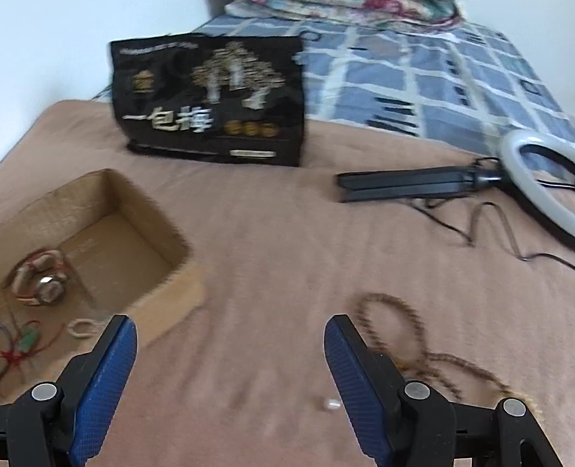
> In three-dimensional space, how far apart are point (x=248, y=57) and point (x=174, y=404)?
0.327m
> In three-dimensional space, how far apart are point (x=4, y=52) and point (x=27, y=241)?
0.359m
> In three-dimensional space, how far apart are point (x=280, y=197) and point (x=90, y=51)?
0.525m
